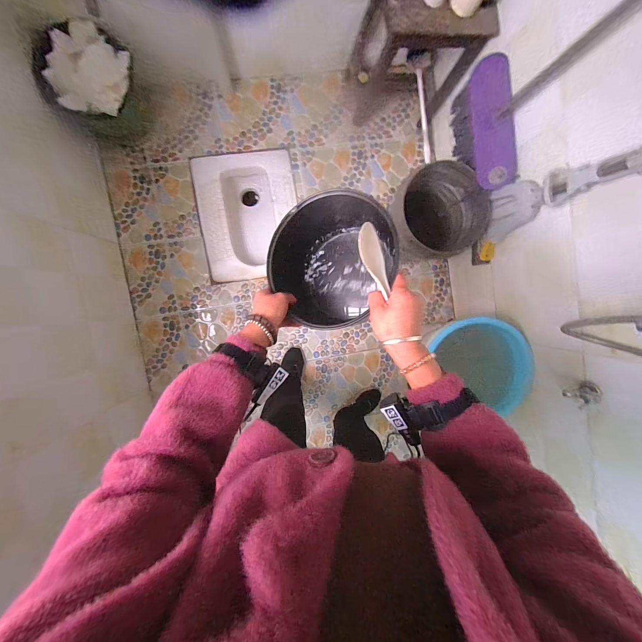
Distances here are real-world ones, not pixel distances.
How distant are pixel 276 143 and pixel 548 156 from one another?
991 millimetres

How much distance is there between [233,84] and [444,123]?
0.91 meters

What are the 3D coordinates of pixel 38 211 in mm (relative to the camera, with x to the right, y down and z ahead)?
(-784, -303, 759)

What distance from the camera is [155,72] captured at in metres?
1.08

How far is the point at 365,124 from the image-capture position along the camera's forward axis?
1215 millimetres

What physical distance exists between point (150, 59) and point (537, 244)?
153.9cm

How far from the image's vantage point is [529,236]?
85.5 cm

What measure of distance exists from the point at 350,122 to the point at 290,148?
0.29 metres

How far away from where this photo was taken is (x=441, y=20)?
833mm

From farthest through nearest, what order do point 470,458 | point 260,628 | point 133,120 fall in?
1. point 133,120
2. point 470,458
3. point 260,628

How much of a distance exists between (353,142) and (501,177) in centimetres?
66.3

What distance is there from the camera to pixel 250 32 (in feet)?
3.57

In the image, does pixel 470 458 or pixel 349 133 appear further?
pixel 349 133

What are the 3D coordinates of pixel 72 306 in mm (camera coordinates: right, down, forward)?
(-748, -45, 825)

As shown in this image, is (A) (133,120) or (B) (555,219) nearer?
(B) (555,219)

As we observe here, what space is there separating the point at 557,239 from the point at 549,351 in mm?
343

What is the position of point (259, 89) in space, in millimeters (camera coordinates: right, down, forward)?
(-265, -997, 1181)

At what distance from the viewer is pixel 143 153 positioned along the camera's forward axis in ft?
3.79

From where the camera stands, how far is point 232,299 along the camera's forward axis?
120.7 cm

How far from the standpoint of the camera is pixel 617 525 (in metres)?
0.74

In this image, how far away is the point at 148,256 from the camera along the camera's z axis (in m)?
1.17

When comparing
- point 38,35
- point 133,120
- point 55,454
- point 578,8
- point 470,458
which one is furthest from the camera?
point 133,120

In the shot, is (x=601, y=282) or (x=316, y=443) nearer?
(x=601, y=282)
